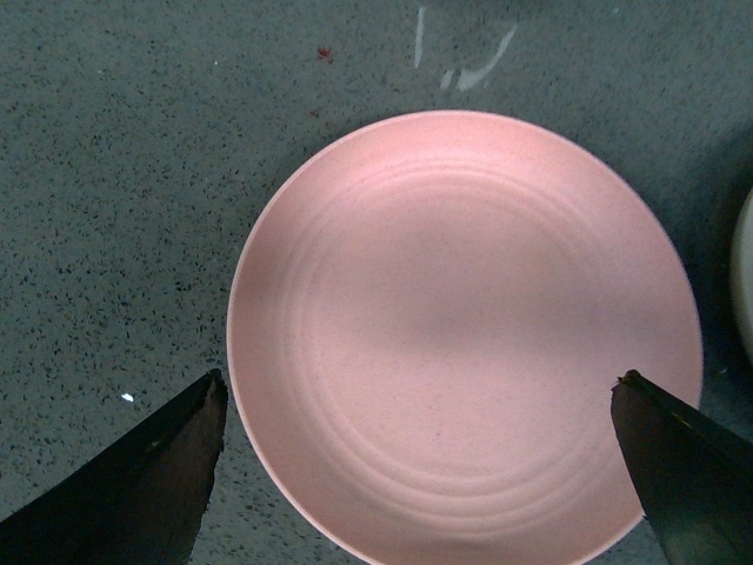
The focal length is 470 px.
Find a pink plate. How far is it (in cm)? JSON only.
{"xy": [453, 281], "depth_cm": 24.9}
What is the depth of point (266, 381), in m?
0.217
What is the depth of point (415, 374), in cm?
23.3
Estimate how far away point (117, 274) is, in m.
0.243
